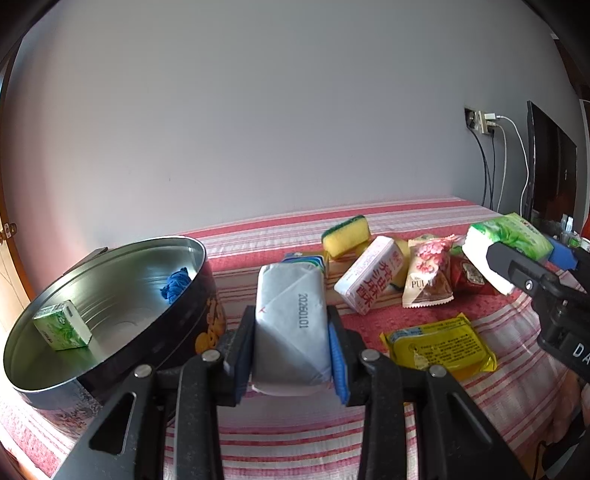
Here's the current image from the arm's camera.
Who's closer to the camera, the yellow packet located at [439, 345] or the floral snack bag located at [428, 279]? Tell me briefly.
The yellow packet, I think.
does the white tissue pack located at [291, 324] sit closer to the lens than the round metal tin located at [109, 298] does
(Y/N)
Y.
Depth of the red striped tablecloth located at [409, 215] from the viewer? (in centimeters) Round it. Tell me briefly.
Estimated at 43 centimeters.
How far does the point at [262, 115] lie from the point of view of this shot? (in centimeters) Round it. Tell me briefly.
The point at [262, 115] sits about 46 centimeters away.
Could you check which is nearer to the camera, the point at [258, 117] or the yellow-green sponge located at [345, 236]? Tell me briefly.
Should be the yellow-green sponge located at [345, 236].
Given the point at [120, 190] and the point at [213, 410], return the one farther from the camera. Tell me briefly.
The point at [120, 190] is further.
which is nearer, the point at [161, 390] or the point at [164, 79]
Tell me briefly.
The point at [161, 390], by the look of it.
